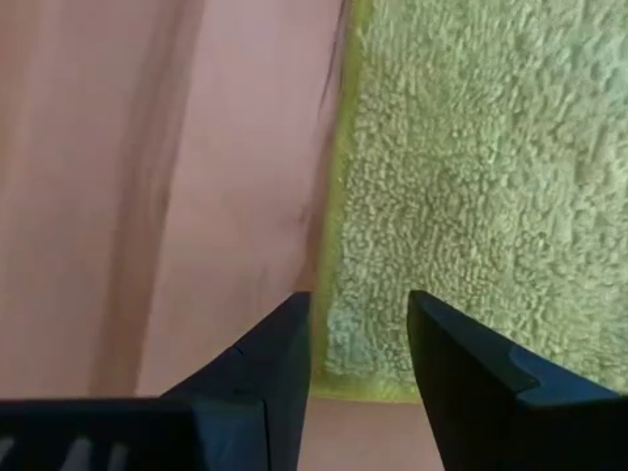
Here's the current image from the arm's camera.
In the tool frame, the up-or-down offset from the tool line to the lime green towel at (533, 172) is 0.031 m up.
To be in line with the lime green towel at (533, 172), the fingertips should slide 0.050 m to the right.
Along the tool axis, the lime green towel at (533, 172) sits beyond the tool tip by 0.024 m.
